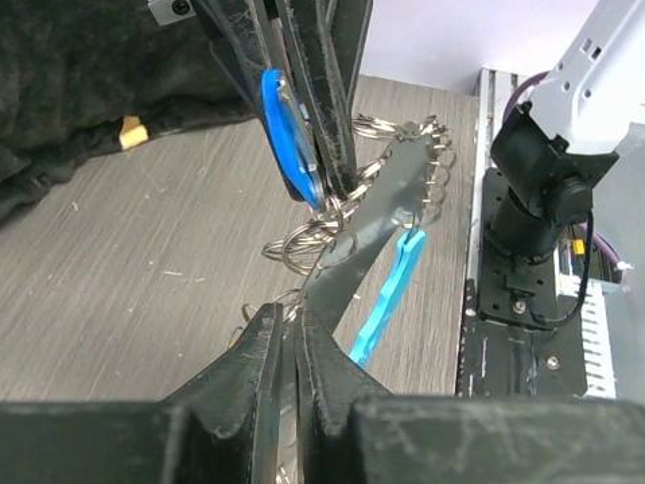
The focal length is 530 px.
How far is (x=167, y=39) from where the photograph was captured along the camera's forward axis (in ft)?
1.751

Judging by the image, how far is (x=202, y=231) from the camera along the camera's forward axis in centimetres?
52.2

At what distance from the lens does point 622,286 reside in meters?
0.521

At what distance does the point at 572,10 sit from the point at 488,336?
45.8 centimetres

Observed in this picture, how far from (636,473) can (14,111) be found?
0.538 m

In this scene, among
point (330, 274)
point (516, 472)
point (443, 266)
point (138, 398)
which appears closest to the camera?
point (516, 472)

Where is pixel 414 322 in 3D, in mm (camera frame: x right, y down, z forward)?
(82, 73, 476)

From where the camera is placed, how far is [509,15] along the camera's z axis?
69.8 cm

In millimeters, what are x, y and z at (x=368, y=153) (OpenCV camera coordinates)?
(53, -103, 620)

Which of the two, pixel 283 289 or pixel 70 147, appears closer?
pixel 283 289

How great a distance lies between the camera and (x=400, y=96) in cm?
69.7

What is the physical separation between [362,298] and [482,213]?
0.572ft

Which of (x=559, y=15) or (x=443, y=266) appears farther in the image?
(x=559, y=15)

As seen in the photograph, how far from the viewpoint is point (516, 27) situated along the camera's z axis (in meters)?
0.708

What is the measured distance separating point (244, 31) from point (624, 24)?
0.323 meters

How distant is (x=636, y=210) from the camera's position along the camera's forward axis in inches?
23.26

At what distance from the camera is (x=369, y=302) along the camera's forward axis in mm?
476

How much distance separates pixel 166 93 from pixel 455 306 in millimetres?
382

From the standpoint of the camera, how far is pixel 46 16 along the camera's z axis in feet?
1.466

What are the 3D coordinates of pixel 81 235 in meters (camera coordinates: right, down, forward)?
(-0.237, -0.007, 0.506)

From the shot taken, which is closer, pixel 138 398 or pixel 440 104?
pixel 138 398

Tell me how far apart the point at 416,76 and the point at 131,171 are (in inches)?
17.19

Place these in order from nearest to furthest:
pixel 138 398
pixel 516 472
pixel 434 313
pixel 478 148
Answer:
pixel 516 472
pixel 138 398
pixel 434 313
pixel 478 148
